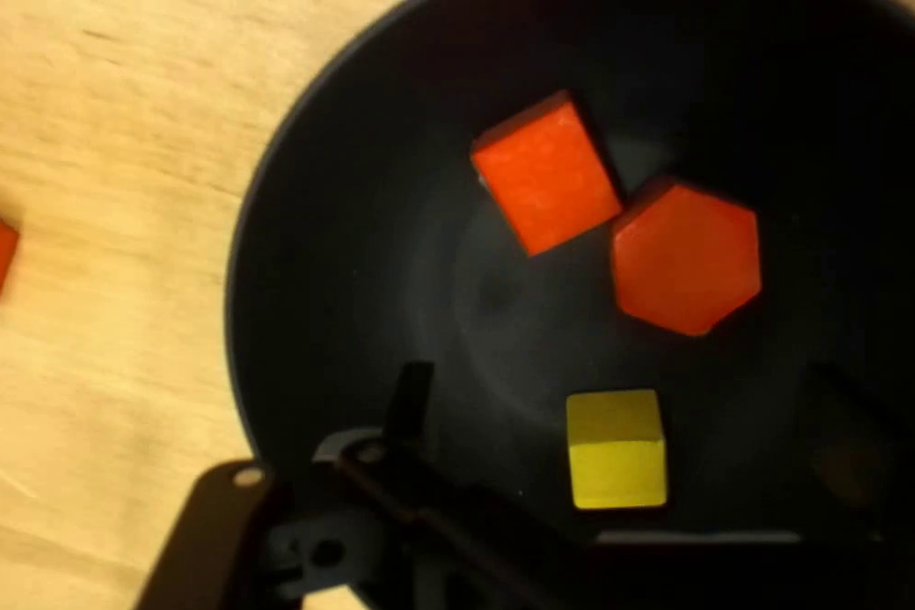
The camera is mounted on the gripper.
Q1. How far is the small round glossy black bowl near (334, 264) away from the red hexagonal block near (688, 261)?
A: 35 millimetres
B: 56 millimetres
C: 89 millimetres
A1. C: 89 millimetres

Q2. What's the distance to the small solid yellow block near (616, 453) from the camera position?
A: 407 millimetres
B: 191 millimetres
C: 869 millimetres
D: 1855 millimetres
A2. B: 191 millimetres

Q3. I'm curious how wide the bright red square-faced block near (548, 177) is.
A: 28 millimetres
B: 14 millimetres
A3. A: 28 millimetres

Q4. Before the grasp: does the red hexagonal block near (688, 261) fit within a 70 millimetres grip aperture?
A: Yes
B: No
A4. A: Yes

